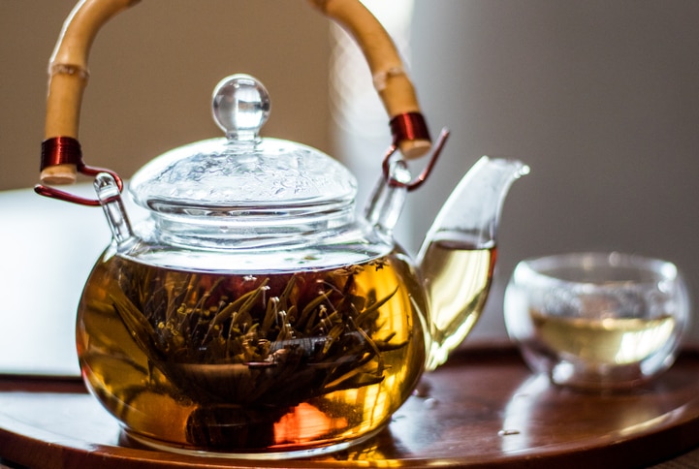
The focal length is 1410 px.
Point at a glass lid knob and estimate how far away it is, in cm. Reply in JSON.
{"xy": [240, 107], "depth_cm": 47.1}
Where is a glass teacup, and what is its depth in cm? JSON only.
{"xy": [597, 317], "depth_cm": 57.7}
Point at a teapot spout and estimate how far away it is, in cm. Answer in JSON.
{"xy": [464, 253], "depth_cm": 51.9}
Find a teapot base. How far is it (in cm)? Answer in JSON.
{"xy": [248, 455], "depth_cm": 44.4}
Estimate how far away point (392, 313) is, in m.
0.454
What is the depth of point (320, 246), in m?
0.457
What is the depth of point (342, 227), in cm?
47.4
